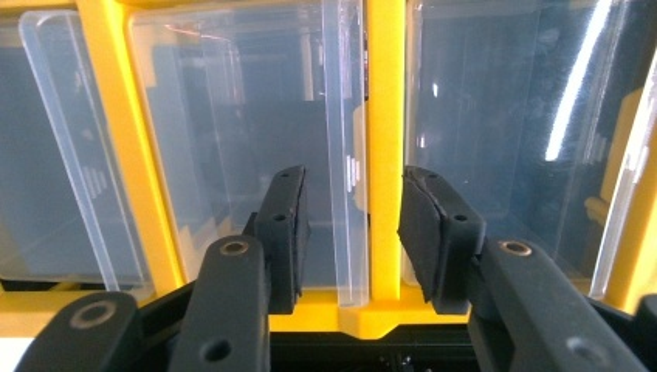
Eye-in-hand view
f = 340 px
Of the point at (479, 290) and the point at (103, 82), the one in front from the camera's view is the point at (479, 290).
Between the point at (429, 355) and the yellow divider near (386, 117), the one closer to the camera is the yellow divider near (386, 117).
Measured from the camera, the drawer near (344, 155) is 11.9 centimeters away.
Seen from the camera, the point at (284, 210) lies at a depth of 8.1 centimeters.
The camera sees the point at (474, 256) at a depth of 7.7 centimeters.
